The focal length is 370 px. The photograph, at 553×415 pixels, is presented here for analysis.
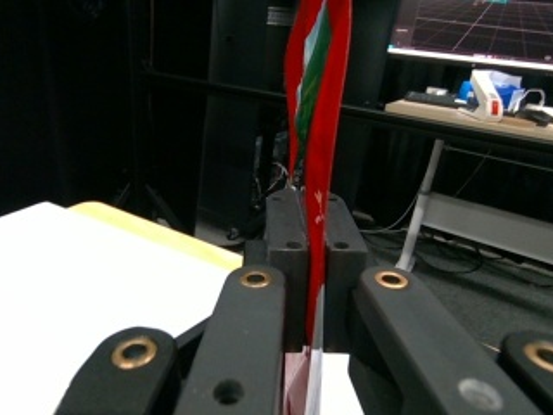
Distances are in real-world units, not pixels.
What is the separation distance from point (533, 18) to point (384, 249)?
1.11 metres

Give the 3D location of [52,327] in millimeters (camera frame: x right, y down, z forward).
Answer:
(-199, 107, 323)

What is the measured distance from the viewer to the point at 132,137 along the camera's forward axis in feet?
4.66

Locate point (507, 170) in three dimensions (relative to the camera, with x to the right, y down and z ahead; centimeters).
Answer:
(98.3, -15.8, 161.0)

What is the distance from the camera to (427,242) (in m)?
2.04

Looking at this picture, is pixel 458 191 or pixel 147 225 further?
pixel 458 191

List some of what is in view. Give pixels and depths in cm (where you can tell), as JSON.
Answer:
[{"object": "monitor", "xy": [500, 30], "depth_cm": 121.4}, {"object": "pouch", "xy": [318, 137]}]

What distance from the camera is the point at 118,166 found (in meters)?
1.46

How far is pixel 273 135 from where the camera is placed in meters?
1.98

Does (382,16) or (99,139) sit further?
(99,139)

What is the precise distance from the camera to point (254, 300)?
6.6 cm

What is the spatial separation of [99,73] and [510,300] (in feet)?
6.25

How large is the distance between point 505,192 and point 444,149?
43.6 centimetres

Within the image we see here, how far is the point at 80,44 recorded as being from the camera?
1182mm

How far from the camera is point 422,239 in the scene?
2.07 metres

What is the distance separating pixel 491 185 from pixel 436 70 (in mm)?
634

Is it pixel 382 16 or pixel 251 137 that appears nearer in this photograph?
pixel 382 16

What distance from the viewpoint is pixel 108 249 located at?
1.454 feet
